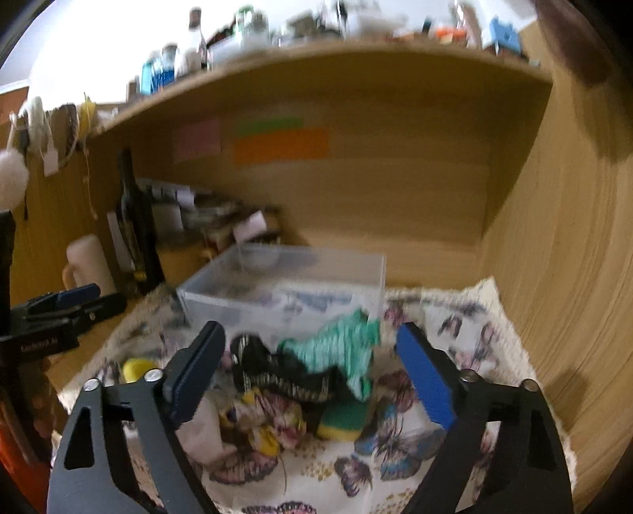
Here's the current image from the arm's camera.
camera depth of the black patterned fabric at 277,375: 17.2 cm
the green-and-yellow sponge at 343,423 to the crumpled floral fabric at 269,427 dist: 6.5 cm
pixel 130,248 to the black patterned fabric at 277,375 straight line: 35.3 cm
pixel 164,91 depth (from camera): 22.1 cm
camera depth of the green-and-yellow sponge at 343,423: 17.0 cm
